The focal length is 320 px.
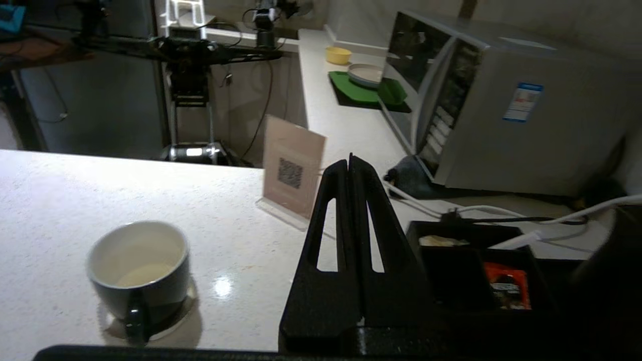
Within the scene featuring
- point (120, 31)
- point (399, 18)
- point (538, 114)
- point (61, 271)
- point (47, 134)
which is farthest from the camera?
point (47, 134)

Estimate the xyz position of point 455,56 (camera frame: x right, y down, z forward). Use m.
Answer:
(0.233, -0.217, 0.553)

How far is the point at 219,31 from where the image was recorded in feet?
4.58

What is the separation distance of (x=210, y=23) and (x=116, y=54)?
414 millimetres

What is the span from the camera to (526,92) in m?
0.52

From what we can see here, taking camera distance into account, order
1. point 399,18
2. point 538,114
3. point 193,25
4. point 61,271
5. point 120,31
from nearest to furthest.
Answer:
point 61,271 < point 538,114 < point 399,18 < point 193,25 < point 120,31

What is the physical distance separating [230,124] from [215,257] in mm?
1460

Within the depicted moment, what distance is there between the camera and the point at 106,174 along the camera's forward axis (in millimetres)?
546

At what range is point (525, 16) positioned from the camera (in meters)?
0.88

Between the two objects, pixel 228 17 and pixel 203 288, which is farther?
pixel 228 17

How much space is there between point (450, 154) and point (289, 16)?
1.33 m

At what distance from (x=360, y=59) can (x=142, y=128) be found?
109.5cm

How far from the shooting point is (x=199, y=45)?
3.660 ft

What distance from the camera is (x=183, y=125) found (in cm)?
143.7

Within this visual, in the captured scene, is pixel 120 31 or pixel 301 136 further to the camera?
pixel 120 31

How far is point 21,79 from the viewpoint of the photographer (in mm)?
1288

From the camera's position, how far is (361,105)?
3.228 feet

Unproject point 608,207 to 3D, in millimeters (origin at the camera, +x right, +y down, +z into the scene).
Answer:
(550, 52, 602)

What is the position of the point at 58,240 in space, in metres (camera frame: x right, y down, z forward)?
(-0.353, 0.081, 0.420)

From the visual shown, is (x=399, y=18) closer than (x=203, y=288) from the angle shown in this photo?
No

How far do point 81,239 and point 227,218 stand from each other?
194 mm

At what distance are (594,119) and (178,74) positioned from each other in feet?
4.01

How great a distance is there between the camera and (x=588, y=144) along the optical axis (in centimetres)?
58.8
